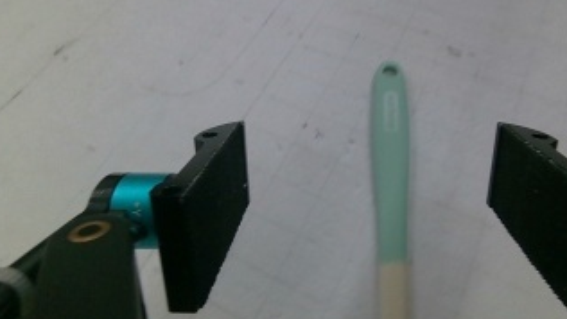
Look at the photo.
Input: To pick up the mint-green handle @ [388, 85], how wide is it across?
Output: roughly 17 mm
